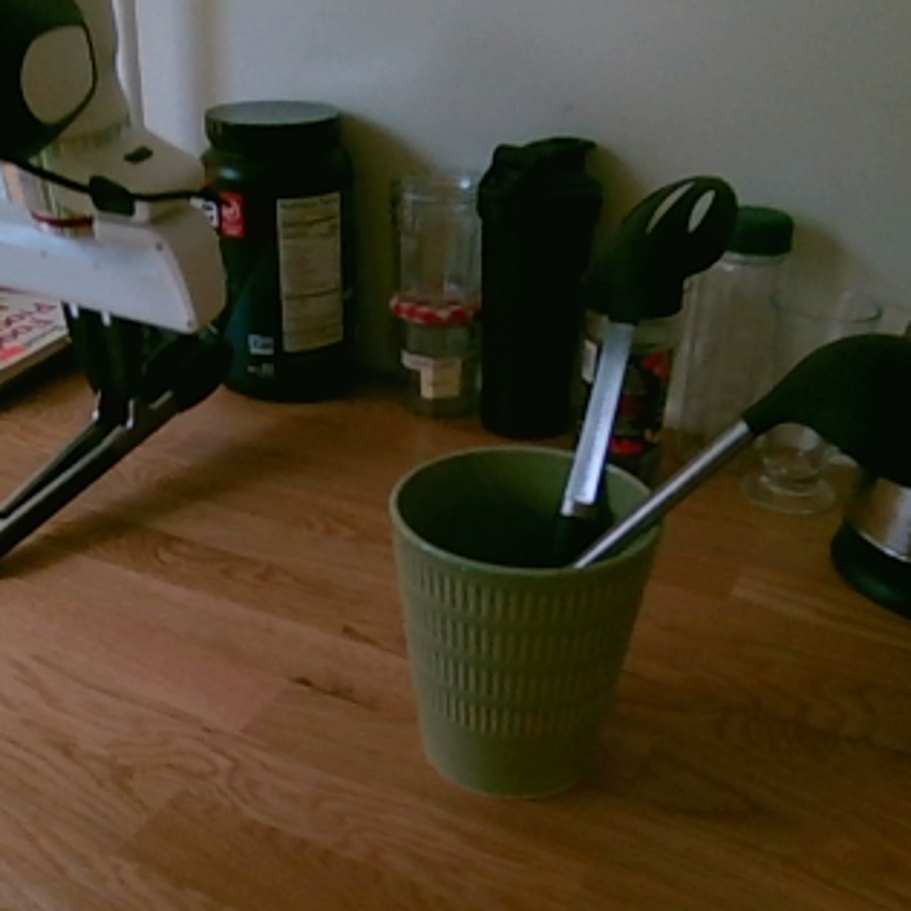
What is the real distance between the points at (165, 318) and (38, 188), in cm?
10.8
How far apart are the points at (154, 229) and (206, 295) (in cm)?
5.5
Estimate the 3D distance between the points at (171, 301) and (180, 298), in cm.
1.0
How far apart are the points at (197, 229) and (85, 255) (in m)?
0.085
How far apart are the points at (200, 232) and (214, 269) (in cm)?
2.6
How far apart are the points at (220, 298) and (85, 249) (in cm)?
9.5
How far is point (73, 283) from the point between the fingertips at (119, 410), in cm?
11.1
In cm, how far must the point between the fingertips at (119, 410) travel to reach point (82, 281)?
11.5
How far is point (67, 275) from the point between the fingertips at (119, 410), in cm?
11.6
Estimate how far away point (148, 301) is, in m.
0.739
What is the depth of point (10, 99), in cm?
57.8
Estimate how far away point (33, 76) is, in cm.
58.6
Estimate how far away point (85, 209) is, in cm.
69.6
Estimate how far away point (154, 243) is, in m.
0.698
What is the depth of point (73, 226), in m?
0.721
